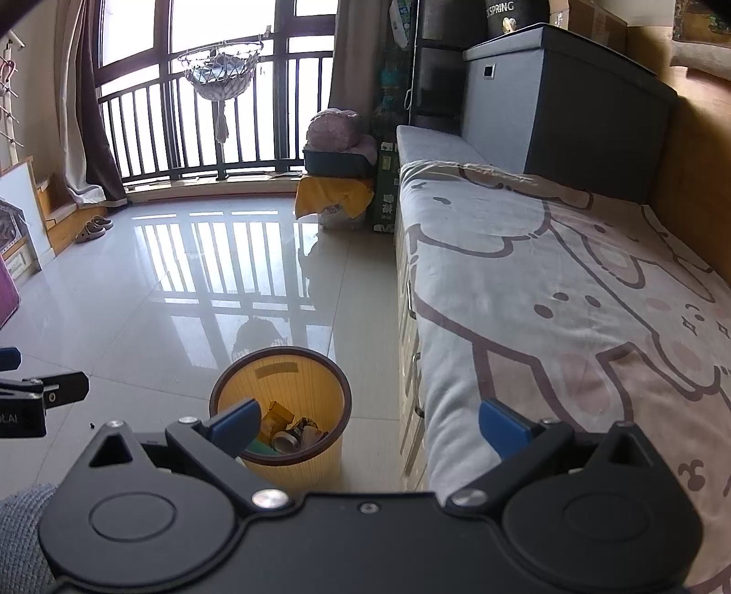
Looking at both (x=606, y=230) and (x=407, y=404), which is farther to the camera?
(x=407, y=404)

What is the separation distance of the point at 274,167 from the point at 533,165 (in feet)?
6.010

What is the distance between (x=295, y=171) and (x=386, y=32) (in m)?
1.062

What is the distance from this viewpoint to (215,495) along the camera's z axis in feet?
0.174

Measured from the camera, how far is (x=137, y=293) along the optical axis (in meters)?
1.164

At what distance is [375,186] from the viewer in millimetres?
1459

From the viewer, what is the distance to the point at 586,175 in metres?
0.564

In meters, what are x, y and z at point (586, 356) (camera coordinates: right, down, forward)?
(0.178, 0.033, 0.245)

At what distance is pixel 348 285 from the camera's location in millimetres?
1252

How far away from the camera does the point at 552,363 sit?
236mm

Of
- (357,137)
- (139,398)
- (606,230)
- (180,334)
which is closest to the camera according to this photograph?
(606,230)

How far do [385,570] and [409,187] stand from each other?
1.831 ft

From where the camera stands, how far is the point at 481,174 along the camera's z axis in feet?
1.880

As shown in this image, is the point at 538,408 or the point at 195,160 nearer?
the point at 538,408

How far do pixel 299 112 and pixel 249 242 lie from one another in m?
0.920

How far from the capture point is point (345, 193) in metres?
1.412

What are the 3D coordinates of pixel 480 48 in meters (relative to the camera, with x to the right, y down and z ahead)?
(0.321, -0.816, 0.753)

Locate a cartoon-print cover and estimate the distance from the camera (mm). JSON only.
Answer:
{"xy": [571, 293], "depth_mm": 318}
